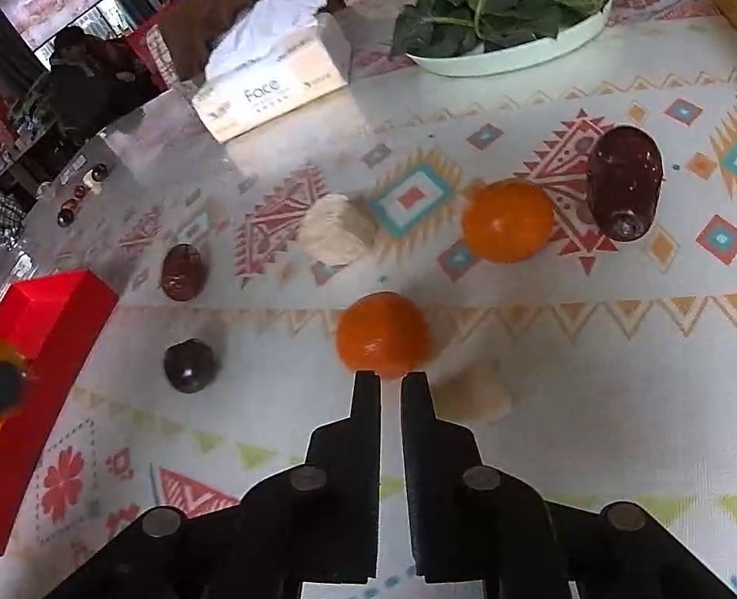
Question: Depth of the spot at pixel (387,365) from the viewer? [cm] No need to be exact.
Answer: Seen from the camera, the spot at pixel (387,365) lies at a depth of 17 cm.

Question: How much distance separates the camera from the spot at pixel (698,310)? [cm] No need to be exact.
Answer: In this image, the depth of the spot at pixel (698,310) is roughly 14 cm.

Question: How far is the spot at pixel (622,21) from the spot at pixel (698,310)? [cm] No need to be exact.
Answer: Between the spot at pixel (622,21) and the spot at pixel (698,310), the distance is 25 cm.

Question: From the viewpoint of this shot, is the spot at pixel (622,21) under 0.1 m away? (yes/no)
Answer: no

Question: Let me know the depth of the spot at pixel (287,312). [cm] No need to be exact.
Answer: The spot at pixel (287,312) lies at roughly 24 cm from the camera.

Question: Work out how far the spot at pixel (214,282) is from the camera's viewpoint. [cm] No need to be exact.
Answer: Seen from the camera, the spot at pixel (214,282) lies at a depth of 29 cm.

